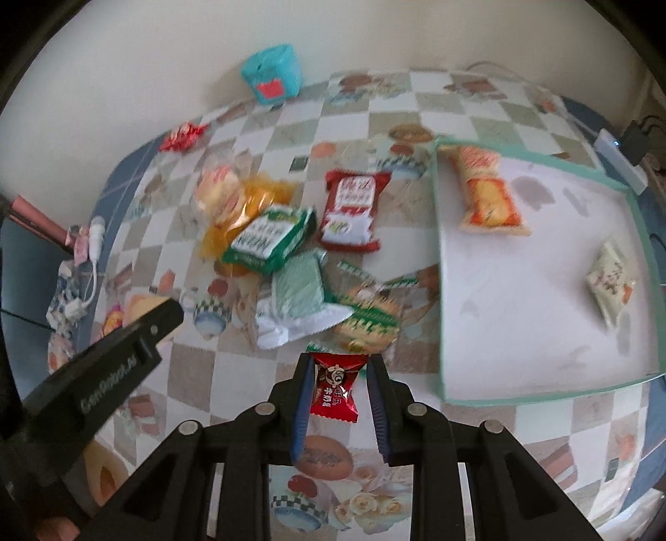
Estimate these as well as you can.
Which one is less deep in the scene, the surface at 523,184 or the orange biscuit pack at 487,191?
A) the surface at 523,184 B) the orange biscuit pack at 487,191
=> B) the orange biscuit pack at 487,191
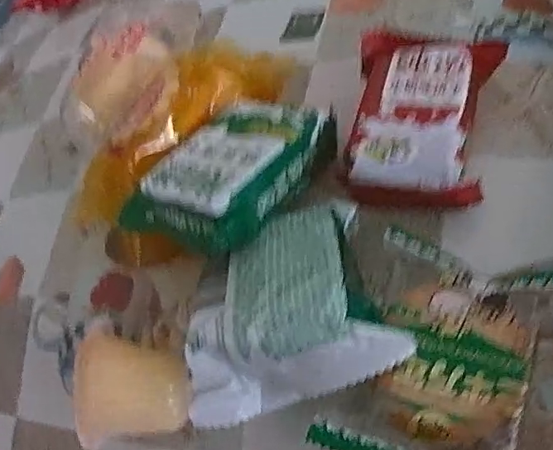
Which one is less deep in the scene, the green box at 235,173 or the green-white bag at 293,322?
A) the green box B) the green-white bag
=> B) the green-white bag
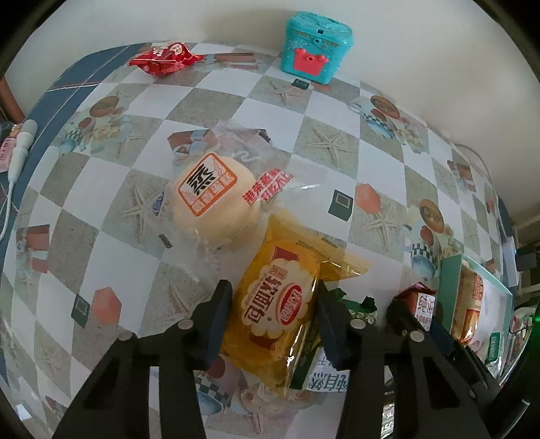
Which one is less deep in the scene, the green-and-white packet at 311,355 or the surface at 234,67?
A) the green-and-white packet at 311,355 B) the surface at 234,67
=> A) the green-and-white packet at 311,355
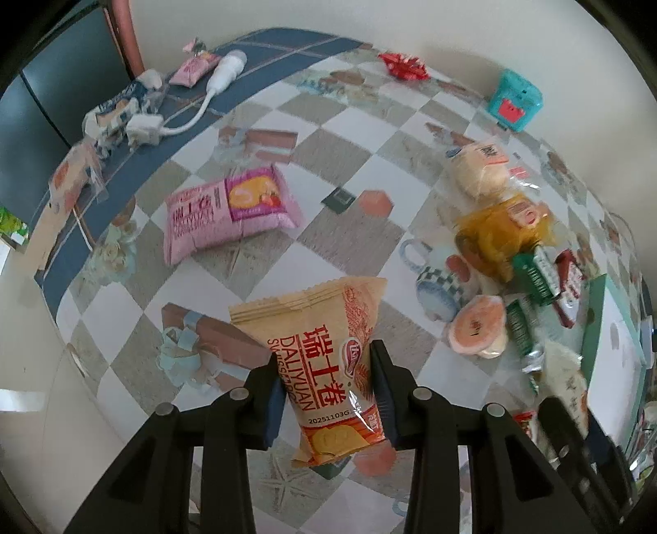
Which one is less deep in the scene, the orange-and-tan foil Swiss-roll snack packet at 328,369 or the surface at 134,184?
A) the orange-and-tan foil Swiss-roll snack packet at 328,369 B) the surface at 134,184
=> A) the orange-and-tan foil Swiss-roll snack packet at 328,369
